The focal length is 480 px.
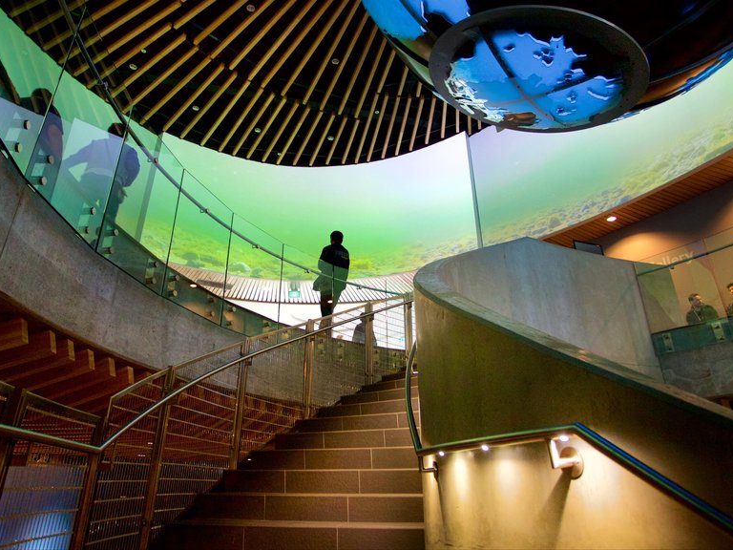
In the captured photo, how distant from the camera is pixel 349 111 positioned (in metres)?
9.25

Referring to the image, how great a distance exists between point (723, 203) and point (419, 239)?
6.28 m

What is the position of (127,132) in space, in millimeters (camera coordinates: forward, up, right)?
(4311, 1281, -2147)

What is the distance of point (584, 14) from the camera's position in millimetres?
2940

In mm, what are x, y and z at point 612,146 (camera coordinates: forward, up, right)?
(8801, 2338, 4471)

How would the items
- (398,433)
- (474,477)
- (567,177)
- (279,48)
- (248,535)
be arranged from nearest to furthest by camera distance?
1. (474,477)
2. (248,535)
3. (398,433)
4. (279,48)
5. (567,177)

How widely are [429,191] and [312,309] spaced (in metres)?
6.03

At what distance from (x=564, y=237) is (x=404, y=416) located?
6685 mm

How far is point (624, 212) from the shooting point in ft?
28.6

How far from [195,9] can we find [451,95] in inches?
182

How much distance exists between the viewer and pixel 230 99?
28.3 feet

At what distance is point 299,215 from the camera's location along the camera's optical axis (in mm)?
11779

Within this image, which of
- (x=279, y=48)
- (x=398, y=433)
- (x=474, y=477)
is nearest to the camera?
(x=474, y=477)

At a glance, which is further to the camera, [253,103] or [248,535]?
[253,103]

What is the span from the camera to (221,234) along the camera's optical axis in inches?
221

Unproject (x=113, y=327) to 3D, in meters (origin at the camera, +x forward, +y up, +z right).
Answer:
(3.85, -0.42, -2.03)

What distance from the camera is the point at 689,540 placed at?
3.84ft

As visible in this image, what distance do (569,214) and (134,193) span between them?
764cm

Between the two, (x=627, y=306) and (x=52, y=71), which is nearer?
(x=52, y=71)

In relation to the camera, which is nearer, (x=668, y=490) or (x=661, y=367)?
(x=668, y=490)

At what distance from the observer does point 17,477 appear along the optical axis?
197cm

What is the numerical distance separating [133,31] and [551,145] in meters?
7.51

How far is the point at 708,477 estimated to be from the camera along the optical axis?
45.8 inches
